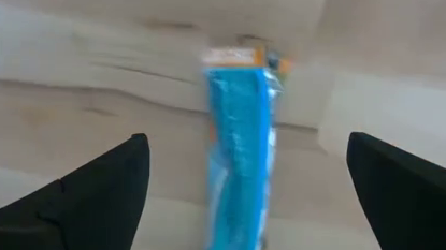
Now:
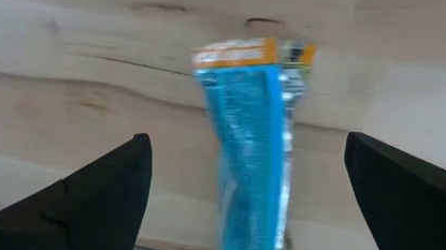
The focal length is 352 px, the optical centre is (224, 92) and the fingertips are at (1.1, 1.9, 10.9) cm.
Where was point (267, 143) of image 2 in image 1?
[256, 136]
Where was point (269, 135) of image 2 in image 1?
[258, 129]
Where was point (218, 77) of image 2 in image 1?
[222, 75]
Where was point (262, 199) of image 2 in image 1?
[250, 189]
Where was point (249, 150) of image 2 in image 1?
[241, 143]
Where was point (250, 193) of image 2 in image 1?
[240, 184]
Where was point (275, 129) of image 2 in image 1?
[264, 123]
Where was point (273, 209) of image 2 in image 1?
[259, 202]
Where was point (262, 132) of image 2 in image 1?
[253, 126]
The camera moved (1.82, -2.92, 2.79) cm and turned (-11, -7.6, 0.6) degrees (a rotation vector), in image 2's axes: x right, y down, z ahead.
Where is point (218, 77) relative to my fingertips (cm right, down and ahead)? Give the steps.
Same point in image 1: (222, 75)
Lens distortion: small
Without the rotation = (222, 75) rotated by (11, 7.6, -0.6) degrees = (269, 5)
Shift in y = 5 − 77 = -72 px
Pixels from centre = 5 − 92 = -87 px
Depth = (focal length × move down − pixels from centre × move ahead) / shift = (352 × (-2.92) − (-87) × 2.79) / (-72) = (-1027.84 − (-242.73)) / (-72) = -785.11 / (-72) = 10.9 cm
Right of the camera = (x − centre x) × depth / focal length = (218 − 224) × 10.9 / 352 = -0.2 cm
Down from the camera = (y − centre y) × depth / focal length = (77 − 92) × 10.9 / 352 = -0.5 cm
From the fingertips = (right, down, depth) − fingertips = (-0.2, -0.5, 10.9) − (1.1, 1.9, 10.9) = (-1.3, -2.4, 0.0) cm
Between the fingers? no
